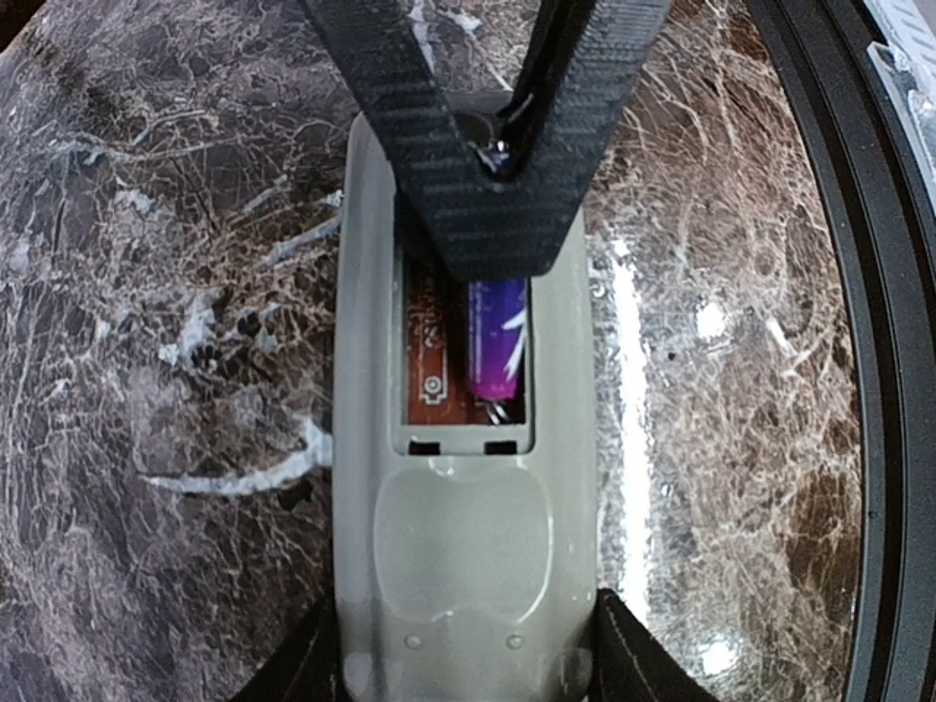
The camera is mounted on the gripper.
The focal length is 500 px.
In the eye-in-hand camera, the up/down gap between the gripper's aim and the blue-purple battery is 0.062 m up.
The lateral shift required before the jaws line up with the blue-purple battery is 0.004 m right.
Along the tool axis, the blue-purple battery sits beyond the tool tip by 0.014 m.
